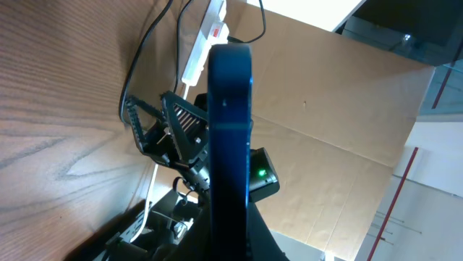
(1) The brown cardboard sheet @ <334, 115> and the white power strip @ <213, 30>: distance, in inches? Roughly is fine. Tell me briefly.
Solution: It comes to 25 inches.
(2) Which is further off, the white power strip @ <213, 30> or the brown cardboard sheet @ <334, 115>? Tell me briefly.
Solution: It would be the brown cardboard sheet.
